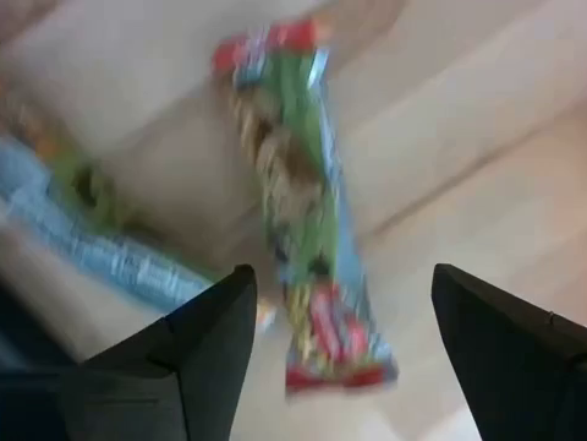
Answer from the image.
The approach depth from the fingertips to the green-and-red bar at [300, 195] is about 27 mm.
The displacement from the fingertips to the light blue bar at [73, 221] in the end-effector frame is 83 mm left, 13 mm up and 14 mm forward.
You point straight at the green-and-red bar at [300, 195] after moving 16 mm left and 17 mm up.
